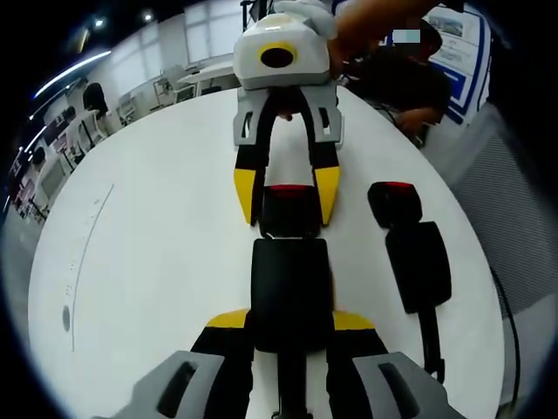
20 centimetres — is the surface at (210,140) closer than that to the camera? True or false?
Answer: False.
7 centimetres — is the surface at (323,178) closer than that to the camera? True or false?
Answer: False.
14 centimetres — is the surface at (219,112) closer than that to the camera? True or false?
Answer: False.
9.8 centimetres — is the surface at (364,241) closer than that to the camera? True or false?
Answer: False.
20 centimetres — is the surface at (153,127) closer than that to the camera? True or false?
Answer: False.
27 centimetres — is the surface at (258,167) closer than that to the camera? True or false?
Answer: True.
